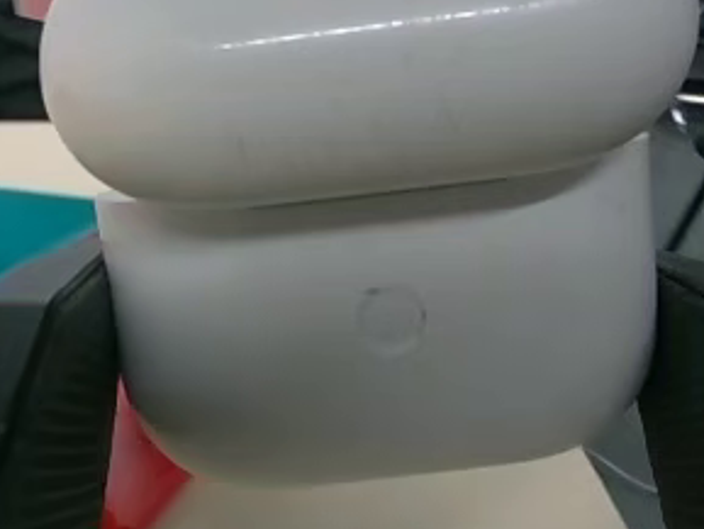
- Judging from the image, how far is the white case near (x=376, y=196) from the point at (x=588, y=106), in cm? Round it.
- 2 centimetres.
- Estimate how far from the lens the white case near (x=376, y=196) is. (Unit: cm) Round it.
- 8 centimetres.
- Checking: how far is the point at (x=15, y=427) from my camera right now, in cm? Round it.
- 7 centimetres.
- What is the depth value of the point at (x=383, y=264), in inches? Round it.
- 3 inches.
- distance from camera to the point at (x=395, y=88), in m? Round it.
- 0.07 metres.
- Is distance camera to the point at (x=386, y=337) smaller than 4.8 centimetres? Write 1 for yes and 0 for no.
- 0
